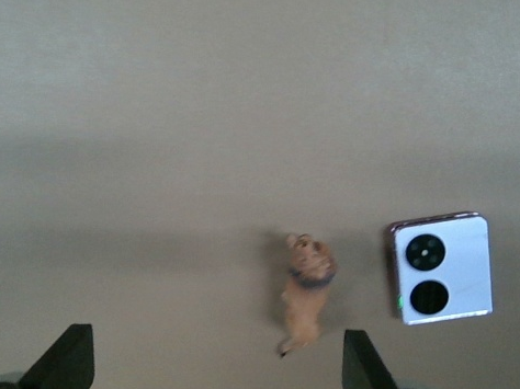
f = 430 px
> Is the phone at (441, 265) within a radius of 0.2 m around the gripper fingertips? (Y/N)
N
